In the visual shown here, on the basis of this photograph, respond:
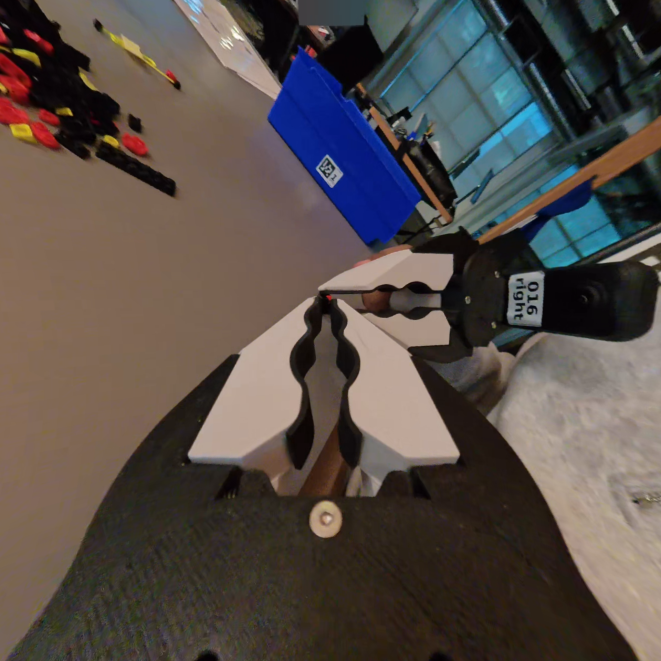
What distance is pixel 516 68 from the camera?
4720 millimetres

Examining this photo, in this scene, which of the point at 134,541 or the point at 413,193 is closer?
the point at 134,541

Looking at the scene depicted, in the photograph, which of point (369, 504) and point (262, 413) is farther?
point (262, 413)

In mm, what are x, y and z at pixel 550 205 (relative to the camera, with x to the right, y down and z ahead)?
(1755, -996, 2214)

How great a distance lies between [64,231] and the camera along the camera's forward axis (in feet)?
0.488

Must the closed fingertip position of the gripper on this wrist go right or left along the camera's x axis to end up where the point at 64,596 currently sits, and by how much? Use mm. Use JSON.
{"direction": "left", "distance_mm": 43}

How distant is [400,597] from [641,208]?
6124 millimetres

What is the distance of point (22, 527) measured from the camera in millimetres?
94

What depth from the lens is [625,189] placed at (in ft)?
13.137

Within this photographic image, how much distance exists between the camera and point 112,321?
0.474ft

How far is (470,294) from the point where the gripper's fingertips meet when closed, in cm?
11.5

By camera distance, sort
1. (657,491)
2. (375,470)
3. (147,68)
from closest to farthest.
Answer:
(375,470) → (657,491) → (147,68)

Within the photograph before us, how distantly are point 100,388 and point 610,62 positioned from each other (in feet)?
19.002

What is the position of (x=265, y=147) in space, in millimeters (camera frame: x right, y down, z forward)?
(-93, -264, 399)

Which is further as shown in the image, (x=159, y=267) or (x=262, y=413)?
(x=159, y=267)

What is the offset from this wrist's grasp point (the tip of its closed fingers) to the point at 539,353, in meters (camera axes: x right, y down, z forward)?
(0.185, 0.034, 0.093)

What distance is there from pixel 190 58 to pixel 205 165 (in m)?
0.227

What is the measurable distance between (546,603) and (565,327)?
185mm

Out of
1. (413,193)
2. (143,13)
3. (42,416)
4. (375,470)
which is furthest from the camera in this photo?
(413,193)

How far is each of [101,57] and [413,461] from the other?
0.386 metres

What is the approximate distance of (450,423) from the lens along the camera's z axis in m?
0.072

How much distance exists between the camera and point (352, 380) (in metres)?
0.100

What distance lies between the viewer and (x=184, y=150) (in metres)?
0.259

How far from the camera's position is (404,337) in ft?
0.581

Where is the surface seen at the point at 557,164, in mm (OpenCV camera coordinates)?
(3637, -2657, 4436)

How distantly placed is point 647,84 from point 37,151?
15.296ft

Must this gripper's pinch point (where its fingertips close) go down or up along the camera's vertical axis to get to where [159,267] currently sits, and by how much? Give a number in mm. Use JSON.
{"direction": "up", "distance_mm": 26}
